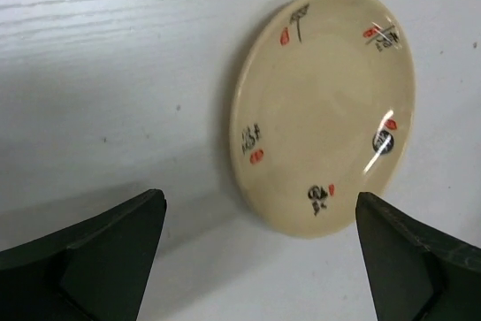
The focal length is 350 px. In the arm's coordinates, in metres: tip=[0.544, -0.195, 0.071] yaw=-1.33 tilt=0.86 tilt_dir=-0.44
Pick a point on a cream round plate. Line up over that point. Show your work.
Cream round plate: at (324, 103)
Going straight down, the gripper lands at: (207, 172)
Error right in the image ≈ 0.081 m
Error up in the image ≈ 0.033 m
Image right, in the arm's axes = (cos(yaw), sin(yaw)) = (cos(-1.33), sin(-1.33)) = (0.238, -0.971)
Image up, in the arm's axes = (-sin(yaw), cos(yaw)) = (0.971, 0.238)
Move = error right · image right + error up · image up = 0.081 · (0.238, -0.971) + 0.033 · (0.971, 0.238) = (0.051, -0.071) m
New position = tip + move = (0.544, -0.195) + (0.051, -0.071) = (0.595, -0.266) m
Length of the move = √(0.051² + (-0.071)²) = 0.087 m
Lined up before moving (within 0.02 m)? 0.087 ≥ 0.02, so no
